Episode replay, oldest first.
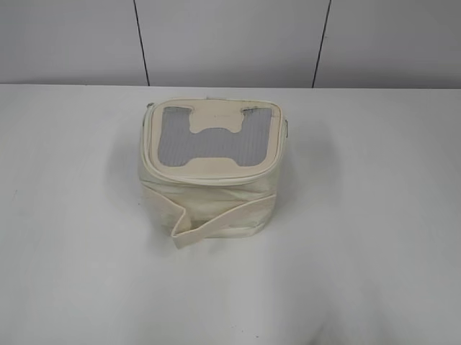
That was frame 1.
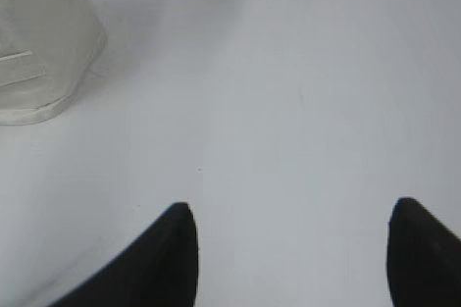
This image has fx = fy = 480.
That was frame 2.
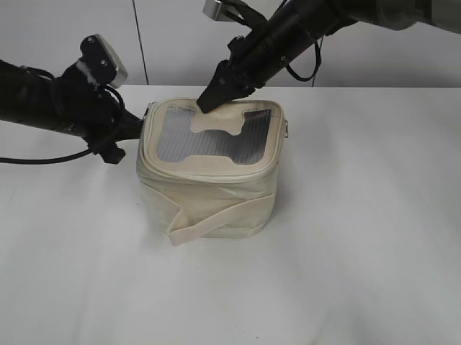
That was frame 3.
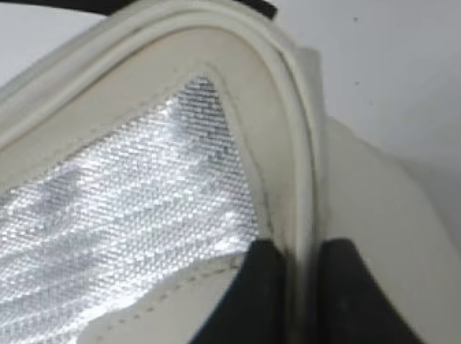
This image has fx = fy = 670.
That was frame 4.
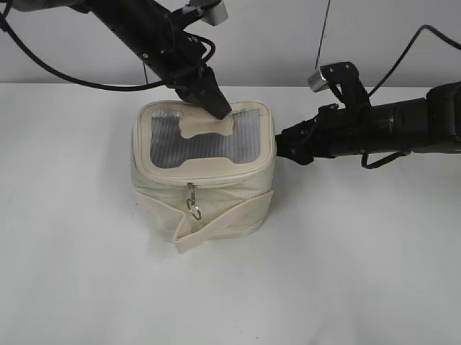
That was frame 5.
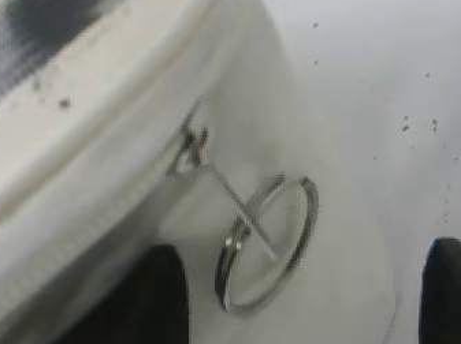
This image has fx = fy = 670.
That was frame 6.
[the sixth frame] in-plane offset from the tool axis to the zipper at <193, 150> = Left by 2 cm, up by 3 cm
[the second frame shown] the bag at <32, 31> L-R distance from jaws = Left by 19 cm
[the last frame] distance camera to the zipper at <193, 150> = 10 cm
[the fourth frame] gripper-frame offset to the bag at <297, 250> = Left by 0 cm, up by 1 cm, back by 0 cm
